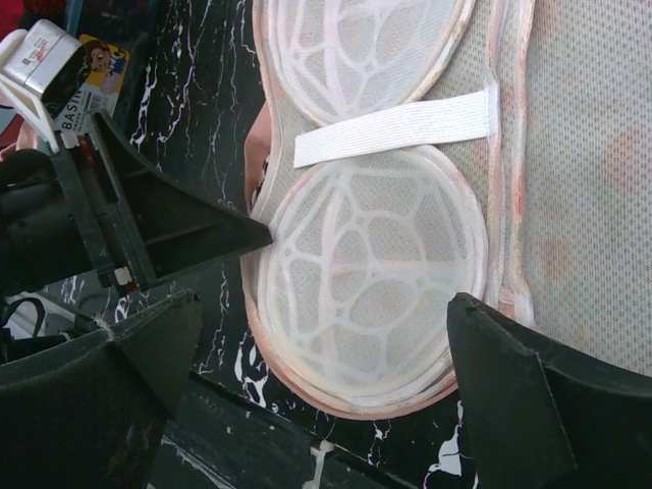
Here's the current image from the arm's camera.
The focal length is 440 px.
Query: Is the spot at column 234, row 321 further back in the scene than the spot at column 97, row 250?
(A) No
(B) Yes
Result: (B)
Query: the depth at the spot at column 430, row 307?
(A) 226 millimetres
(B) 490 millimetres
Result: (A)
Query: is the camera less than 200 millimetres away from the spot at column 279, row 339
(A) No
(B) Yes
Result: (A)
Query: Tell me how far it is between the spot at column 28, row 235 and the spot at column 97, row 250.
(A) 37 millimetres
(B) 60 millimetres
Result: (A)
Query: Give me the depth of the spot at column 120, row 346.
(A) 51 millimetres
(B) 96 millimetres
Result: (B)
